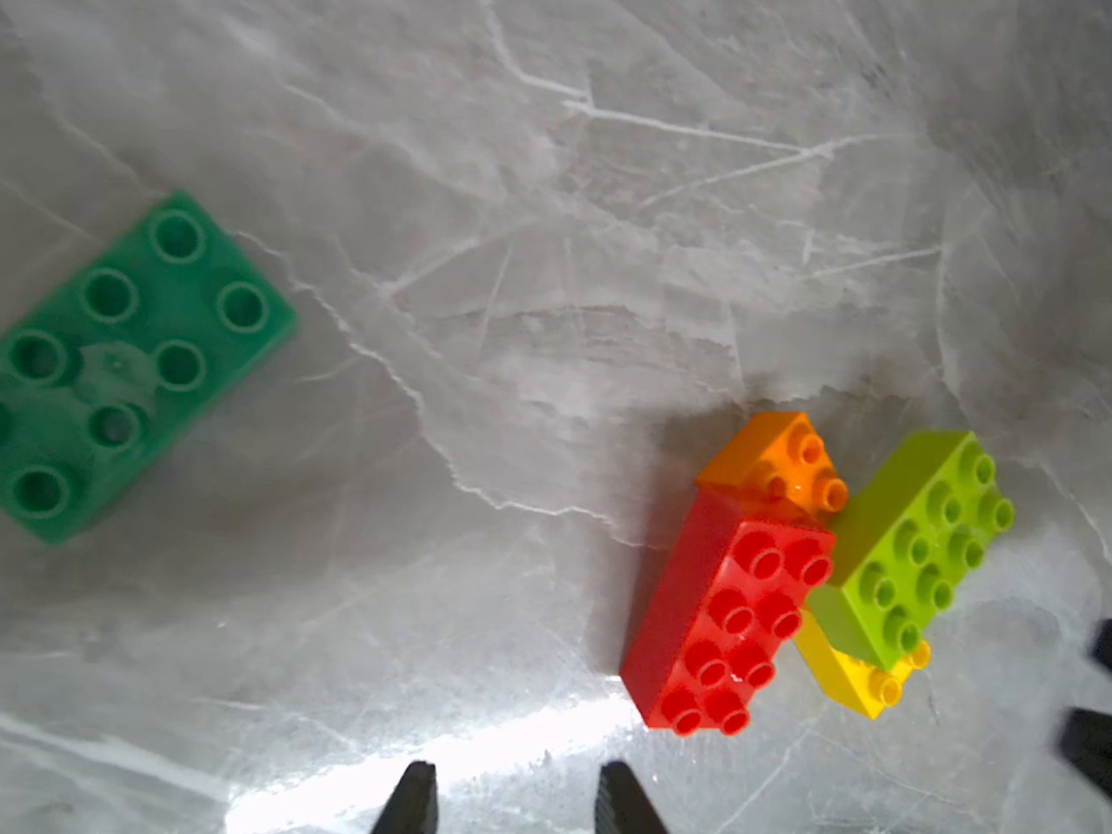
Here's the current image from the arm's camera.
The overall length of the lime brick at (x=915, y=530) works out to 6.8 centimeters.
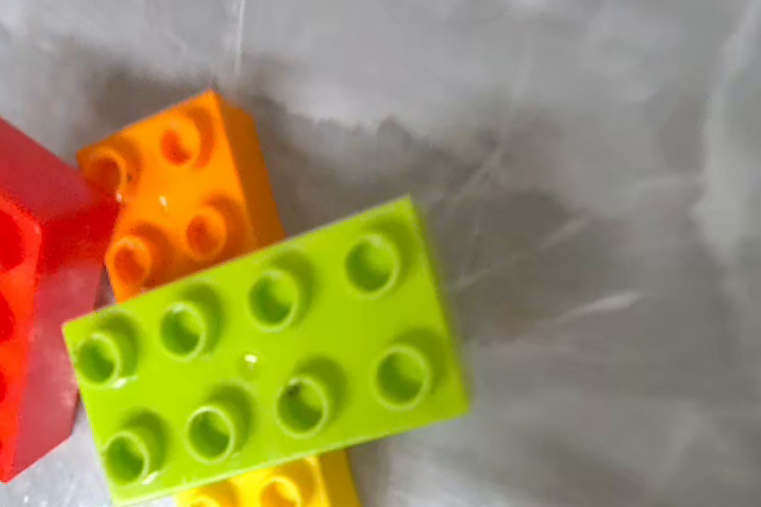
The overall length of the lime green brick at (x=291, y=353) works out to 6.4 centimeters.
